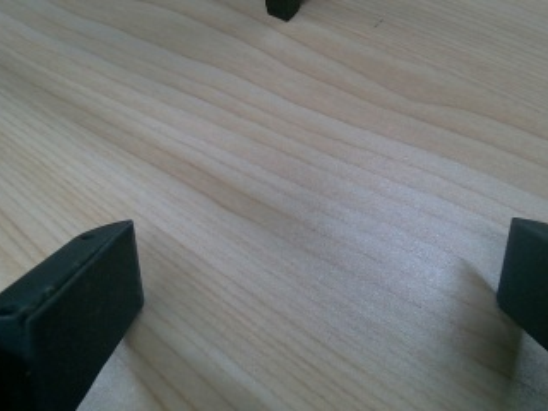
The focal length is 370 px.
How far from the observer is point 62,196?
11.2cm

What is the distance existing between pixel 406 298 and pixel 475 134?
0.198ft

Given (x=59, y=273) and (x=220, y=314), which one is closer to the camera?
(x=59, y=273)

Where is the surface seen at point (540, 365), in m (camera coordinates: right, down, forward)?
(0.065, 0.039, 0.088)

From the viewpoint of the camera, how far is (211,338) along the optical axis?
3.64 inches

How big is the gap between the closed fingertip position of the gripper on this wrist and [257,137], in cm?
3.5

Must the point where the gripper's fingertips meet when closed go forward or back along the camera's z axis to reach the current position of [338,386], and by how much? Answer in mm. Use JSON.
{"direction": "back", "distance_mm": 25}

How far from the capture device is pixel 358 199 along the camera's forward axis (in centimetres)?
10.8

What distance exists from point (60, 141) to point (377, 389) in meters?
0.118

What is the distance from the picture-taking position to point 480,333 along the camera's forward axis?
91 mm

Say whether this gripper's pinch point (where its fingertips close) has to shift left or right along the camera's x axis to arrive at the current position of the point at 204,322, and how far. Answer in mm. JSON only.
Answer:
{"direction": "left", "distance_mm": 29}

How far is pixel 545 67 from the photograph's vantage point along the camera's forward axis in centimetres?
13.0

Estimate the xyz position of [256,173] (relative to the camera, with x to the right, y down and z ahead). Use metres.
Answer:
(-0.005, -0.010, 0.113)

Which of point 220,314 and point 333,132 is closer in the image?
point 220,314

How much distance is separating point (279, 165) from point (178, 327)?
5.4 cm

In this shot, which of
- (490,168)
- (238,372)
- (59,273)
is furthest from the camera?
(490,168)

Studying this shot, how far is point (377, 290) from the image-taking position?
0.096m

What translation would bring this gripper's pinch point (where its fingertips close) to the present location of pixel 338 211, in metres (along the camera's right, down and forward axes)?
(0.007, -0.007, -0.005)

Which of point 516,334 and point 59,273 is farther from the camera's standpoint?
point 516,334

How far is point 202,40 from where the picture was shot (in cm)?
14.1

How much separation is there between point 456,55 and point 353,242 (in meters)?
0.085

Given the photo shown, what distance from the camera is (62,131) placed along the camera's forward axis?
0.403 feet

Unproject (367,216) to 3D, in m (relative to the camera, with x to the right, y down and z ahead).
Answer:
(0.027, 0.003, 0.106)

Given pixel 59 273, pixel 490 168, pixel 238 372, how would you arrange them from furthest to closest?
1. pixel 490 168
2. pixel 238 372
3. pixel 59 273

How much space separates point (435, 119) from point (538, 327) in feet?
0.234

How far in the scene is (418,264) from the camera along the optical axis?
0.099 meters

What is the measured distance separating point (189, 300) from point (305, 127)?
64 mm
